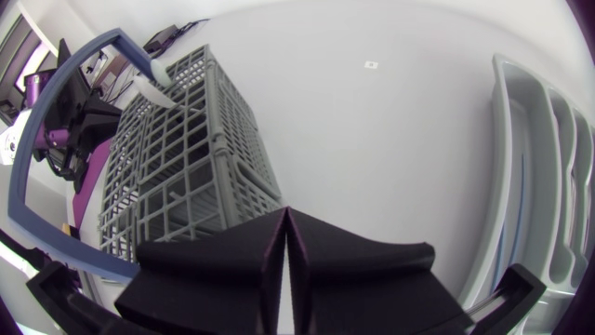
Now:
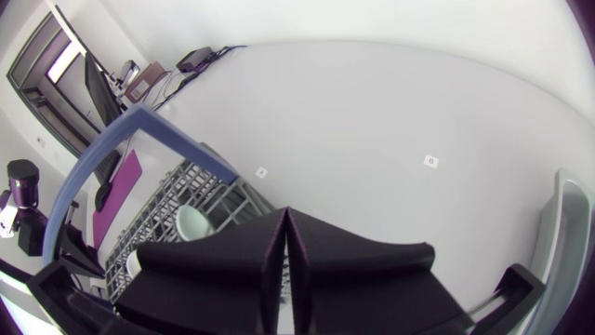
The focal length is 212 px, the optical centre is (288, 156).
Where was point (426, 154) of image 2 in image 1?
[365, 61]
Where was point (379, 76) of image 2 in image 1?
[325, 19]
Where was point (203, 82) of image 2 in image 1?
[169, 57]
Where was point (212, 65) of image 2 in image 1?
[177, 41]
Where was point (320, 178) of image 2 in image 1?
[275, 90]
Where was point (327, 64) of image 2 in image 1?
[281, 18]
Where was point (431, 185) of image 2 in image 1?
[373, 80]
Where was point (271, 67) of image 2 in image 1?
[231, 29]
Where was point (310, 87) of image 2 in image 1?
[265, 35]
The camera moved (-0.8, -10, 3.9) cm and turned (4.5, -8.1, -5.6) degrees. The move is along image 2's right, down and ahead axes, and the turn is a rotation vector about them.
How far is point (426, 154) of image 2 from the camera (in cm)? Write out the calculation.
In image 1: (365, 61)
Lens distortion: too large to triangulate
Estimated depth: about 21.9 cm
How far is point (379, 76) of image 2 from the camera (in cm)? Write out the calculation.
In image 1: (325, 19)
Lens distortion: too large to triangulate
Estimated depth: about 32.9 cm
